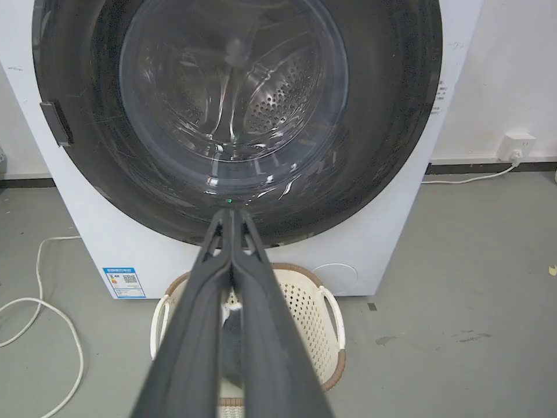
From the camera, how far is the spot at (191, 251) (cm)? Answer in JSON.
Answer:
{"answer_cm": 53.4}
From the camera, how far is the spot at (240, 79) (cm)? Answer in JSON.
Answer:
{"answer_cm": 39.1}
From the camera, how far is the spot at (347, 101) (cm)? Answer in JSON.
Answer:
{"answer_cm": 38.7}
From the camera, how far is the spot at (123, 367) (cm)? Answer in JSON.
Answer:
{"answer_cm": 53.3}
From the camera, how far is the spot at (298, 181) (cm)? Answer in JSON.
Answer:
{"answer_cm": 43.3}
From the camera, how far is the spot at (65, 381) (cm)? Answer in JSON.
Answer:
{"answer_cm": 49.9}
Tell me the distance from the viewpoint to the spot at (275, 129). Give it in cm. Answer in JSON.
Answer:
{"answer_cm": 44.4}
